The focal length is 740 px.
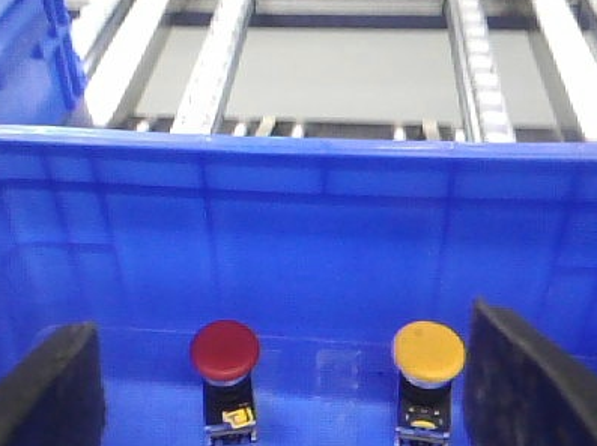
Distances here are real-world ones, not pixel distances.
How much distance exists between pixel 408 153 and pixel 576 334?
175 mm

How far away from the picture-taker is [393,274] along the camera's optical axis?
1.507 ft

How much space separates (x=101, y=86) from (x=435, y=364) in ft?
1.645

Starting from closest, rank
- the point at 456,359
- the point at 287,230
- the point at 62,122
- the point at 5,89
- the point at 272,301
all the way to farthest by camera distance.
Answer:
the point at 456,359, the point at 287,230, the point at 272,301, the point at 5,89, the point at 62,122

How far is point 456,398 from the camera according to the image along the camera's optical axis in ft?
1.560

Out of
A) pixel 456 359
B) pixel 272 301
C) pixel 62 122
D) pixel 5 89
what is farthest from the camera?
pixel 62 122

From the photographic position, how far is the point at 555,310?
468mm

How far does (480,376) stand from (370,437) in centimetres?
36.1

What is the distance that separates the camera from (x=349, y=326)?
1.620 feet

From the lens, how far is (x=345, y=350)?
50.1cm

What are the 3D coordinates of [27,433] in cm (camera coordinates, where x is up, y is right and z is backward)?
(-2.4, -3.1, -8.7)

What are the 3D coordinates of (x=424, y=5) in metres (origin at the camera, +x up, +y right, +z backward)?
(0.305, 0.177, -1.027)

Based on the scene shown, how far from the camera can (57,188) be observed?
436mm

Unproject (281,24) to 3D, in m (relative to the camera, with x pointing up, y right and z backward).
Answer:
(0.285, -0.024, -1.047)

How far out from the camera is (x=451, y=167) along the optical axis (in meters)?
0.403

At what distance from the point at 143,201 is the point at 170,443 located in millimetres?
146

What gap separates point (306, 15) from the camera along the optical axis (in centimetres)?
104.0

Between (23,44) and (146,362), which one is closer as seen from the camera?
(146,362)

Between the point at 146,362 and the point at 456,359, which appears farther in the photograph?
the point at 146,362

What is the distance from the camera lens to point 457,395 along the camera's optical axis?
477 millimetres

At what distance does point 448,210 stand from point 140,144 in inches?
7.00

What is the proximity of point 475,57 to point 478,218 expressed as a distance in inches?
17.92

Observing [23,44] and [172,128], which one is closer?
[23,44]
